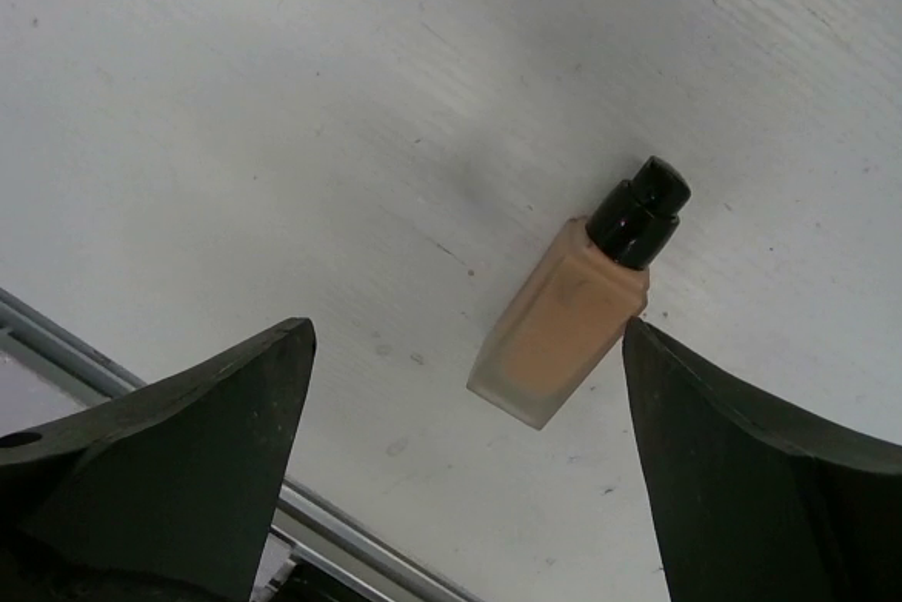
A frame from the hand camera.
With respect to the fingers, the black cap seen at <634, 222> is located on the right.
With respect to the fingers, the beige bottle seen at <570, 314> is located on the right.
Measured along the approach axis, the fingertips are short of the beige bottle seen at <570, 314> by 2.6 cm.
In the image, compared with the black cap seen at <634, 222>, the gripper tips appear lower.
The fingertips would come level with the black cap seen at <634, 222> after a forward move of 4.1 cm.
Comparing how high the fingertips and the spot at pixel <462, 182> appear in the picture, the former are lower.
